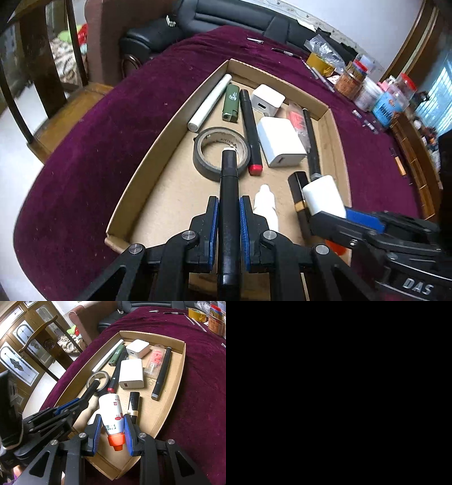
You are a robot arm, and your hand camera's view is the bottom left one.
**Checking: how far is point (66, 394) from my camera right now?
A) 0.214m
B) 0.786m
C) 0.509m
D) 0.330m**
A) 0.214m

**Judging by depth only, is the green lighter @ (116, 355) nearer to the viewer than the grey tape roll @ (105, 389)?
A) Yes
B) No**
B) No

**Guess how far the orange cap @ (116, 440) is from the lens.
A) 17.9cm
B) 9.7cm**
B) 9.7cm

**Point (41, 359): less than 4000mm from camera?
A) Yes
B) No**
A) Yes

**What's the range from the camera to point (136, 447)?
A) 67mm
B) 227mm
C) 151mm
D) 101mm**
A) 67mm

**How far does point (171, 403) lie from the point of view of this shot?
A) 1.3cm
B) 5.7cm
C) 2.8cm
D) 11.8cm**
D) 11.8cm

